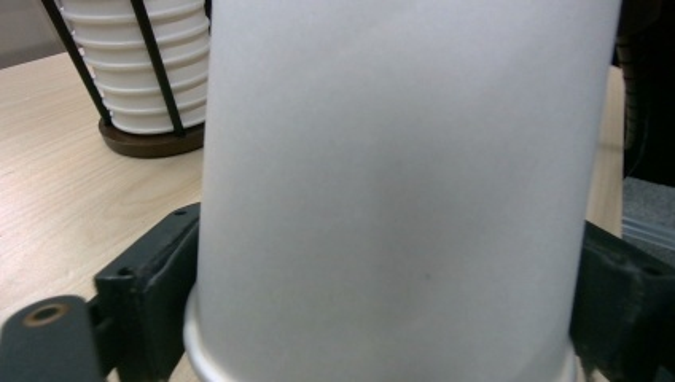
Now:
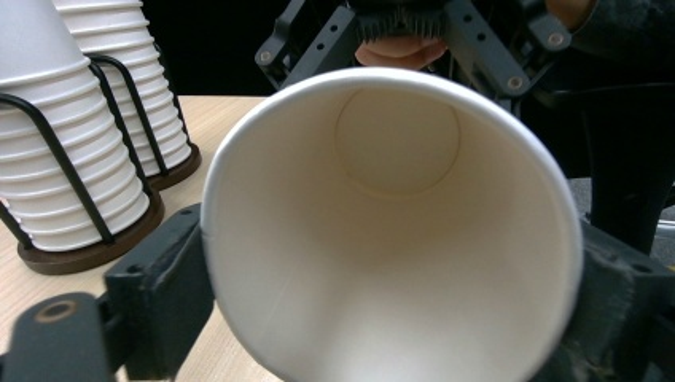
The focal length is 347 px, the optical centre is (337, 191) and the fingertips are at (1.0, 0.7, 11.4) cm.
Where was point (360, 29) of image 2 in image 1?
out of view
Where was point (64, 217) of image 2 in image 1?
[142, 97]
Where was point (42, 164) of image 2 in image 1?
[129, 35]
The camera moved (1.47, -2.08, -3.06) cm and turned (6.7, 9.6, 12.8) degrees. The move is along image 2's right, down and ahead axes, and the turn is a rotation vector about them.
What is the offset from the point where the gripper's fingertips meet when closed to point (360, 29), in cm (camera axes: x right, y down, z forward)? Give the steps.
In image 1: out of view, so can't triangulate
Estimated depth ≈ 15.6 cm
Right of the camera = (x - centre x) * depth / focal length = (360 - 337) * 15.6 / 347 = 1.0 cm
Down from the camera = (y - centre y) * depth / focal length = (29 - 191) * 15.6 / 347 = -7.3 cm
Offset = (right, down, depth) - fingertips = (1.0, -7.3, 15.6) - (1.0, 0.7, 11.4) = (0.0, -8.0, 4.2) cm
If I closed now, would that point be between the fingertips? no
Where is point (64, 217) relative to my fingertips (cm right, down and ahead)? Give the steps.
In image 1: (142, 97)
Lens distortion: small
With the camera's turn undone = (142, 97) rotated by (-6.7, -9.6, -12.8) degrees = (48, 187)
Disparity in y = 187 - 217 = -30 px
Pixels from centre = 187 - 191 = -4 px
Depth = (focal length * move down - pixels from centre * move ahead) / disparity = (347 * (-2.08) - (-4) * (-3.06)) / (-30) = (-721.76 - 12.24) / (-30) = -734 / (-30) = 24.5 cm
Right of the camera ≈ -19.5 cm
Down from the camera ≈ 1.8 cm
Offset = (right, down, depth) - fingertips = (-19.5, 1.8, 24.5) - (1.0, 0.7, 11.4) = (-20.5, 1.1, 13.1) cm
If I closed now, would that point be between the fingertips? no
